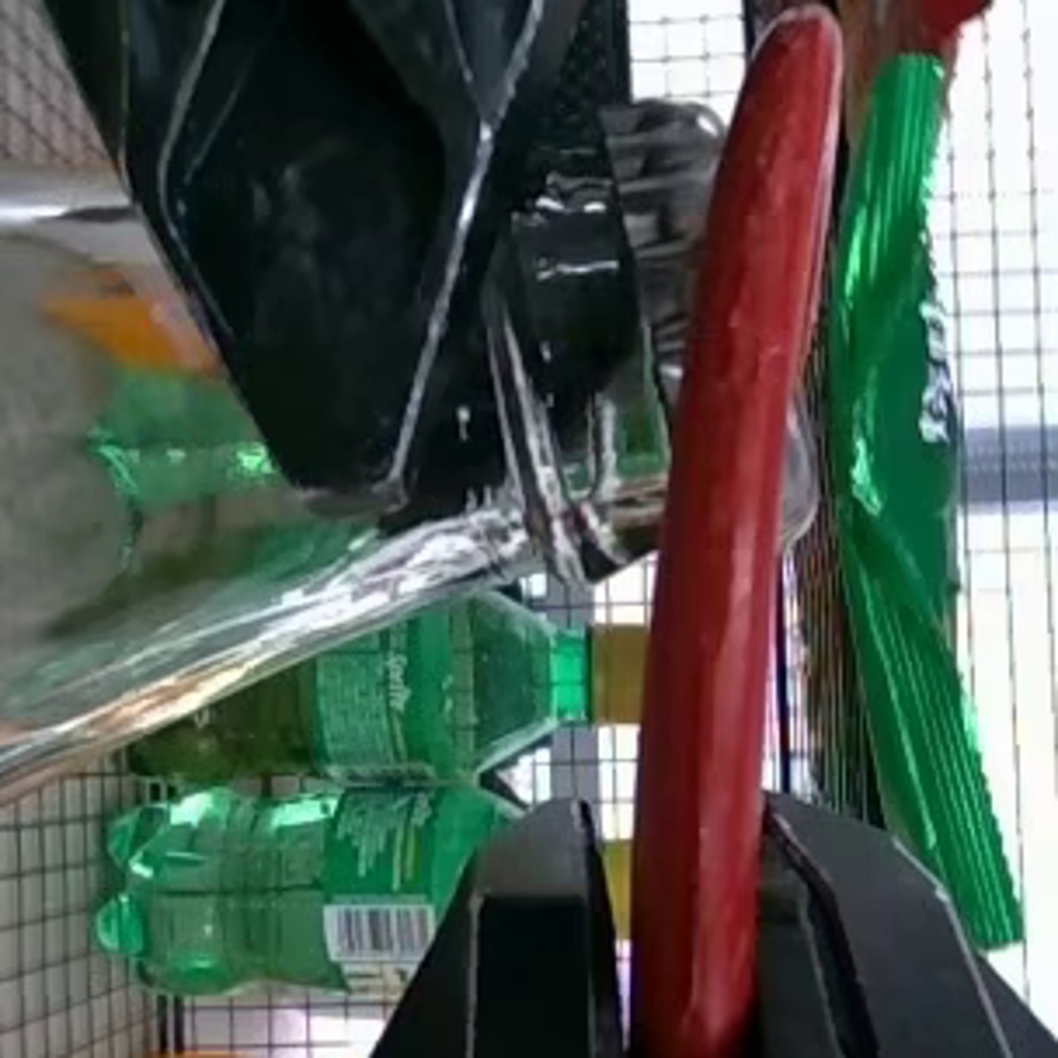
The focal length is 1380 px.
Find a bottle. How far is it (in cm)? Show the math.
Pixel: (318, 889)
Edge pixels: (304, 795), (304, 983)
Apparent span = 983 − 795 = 188 px
Physical span ≈ 5.6 cm
Distance = focal length × physical span / apparent span = 1380 × 5.6 / 188 = 41.1 cm
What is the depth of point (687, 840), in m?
0.066
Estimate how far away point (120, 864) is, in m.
0.421
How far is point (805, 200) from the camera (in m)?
0.068
